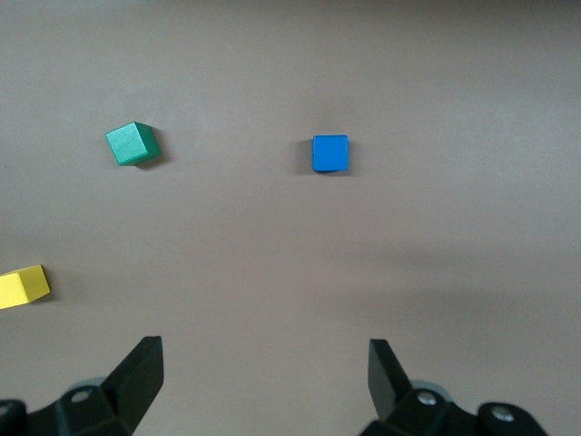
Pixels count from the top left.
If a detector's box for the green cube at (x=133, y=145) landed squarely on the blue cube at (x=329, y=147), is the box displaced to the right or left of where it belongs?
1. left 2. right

2

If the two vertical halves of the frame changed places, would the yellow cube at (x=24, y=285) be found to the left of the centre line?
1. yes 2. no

2

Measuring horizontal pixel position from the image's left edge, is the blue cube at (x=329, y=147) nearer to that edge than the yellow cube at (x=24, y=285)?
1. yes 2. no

2

